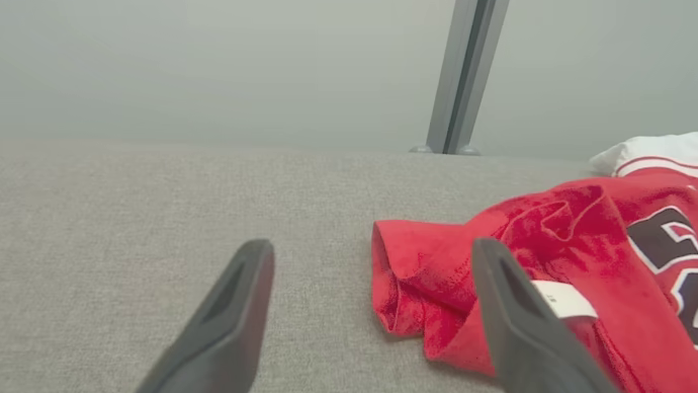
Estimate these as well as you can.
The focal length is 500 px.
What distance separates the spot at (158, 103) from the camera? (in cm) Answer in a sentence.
From where the picture was taken, the spot at (158, 103) is about 60.4 centimeters away.
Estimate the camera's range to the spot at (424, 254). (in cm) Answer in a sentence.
The camera is separated from the spot at (424, 254) by 23.3 centimeters.
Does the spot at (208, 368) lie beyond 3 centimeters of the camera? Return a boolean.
True
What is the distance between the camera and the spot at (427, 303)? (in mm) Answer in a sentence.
In camera coordinates, the spot at (427, 303) has a depth of 217 millimeters.
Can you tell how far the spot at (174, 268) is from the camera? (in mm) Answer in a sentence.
The distance between the lens and the spot at (174, 268) is 250 millimeters.
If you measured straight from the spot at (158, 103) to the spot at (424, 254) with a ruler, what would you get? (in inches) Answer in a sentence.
Between the spot at (158, 103) and the spot at (424, 254), the distance is 18.7 inches.
